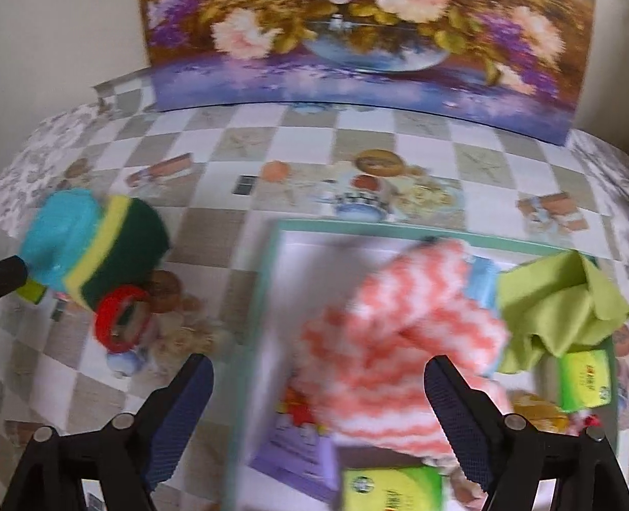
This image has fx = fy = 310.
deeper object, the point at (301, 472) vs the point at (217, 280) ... the point at (217, 280)
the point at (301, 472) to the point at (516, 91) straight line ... 17.5 in
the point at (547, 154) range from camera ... 12.0 in
